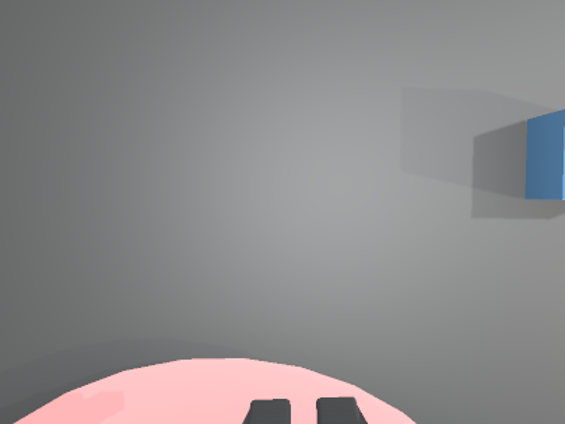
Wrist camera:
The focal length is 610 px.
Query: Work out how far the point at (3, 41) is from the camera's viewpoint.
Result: Seen from the camera, the point at (3, 41) lies at a depth of 228 millimetres.
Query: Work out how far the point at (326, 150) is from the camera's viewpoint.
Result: Seen from the camera, the point at (326, 150) lies at a depth of 236 millimetres.
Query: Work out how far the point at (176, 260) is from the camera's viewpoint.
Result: Seen from the camera, the point at (176, 260) lies at a depth of 234 millimetres.
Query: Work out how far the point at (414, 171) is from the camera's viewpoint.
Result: Seen from the camera, the point at (414, 171) lies at a depth of 238 millimetres.
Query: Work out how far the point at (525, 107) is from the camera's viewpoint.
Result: Seen from the camera, the point at (525, 107) lies at a depth of 240 millimetres.
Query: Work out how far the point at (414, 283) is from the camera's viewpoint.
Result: Seen from the camera, the point at (414, 283) lies at a depth of 239 millimetres.
